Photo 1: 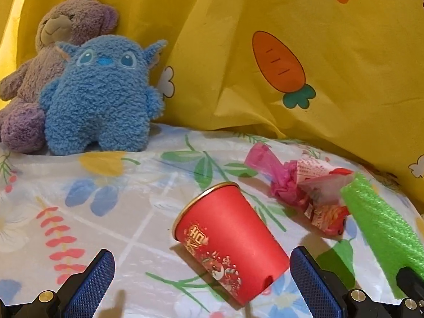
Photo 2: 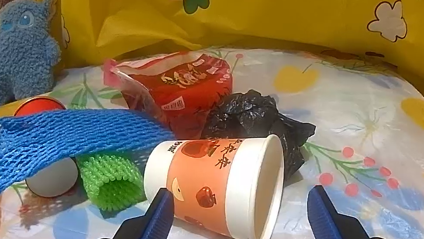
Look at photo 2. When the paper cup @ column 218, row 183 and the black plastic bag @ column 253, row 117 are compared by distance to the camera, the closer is the paper cup.
